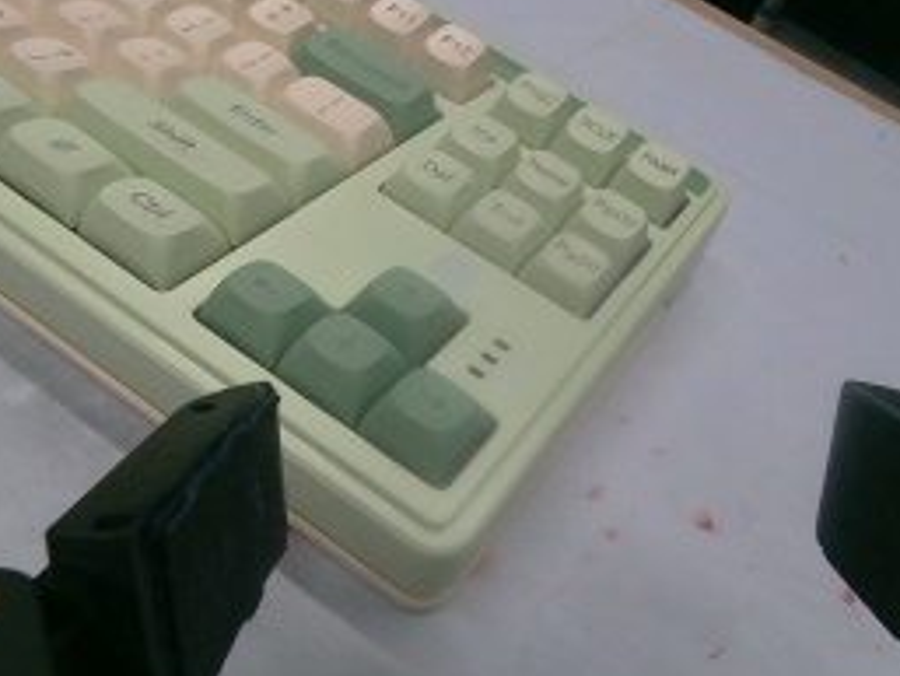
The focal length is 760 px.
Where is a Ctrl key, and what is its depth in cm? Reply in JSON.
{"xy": [155, 236], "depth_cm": 14.1}
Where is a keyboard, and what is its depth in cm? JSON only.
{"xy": [260, 183], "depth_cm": 15.7}
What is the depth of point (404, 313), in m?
0.15
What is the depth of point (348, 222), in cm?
16.8
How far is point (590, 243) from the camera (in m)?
0.17
